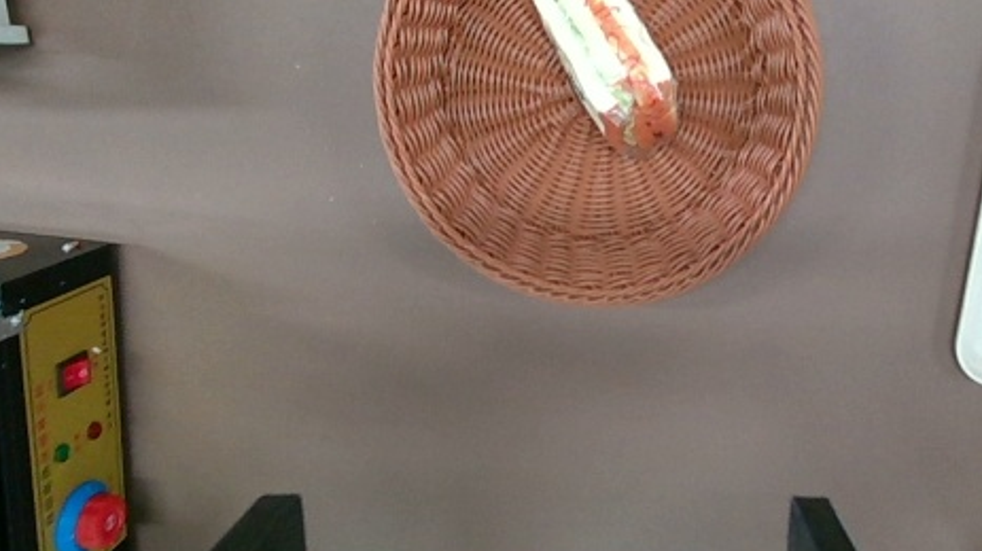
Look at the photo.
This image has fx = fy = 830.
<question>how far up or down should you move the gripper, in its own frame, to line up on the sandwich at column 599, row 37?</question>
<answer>up by 12.0 centimeters</answer>
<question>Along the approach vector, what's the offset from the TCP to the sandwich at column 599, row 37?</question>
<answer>34.0 centimeters</answer>
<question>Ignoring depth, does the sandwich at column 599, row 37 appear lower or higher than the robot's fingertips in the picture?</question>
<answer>higher</answer>
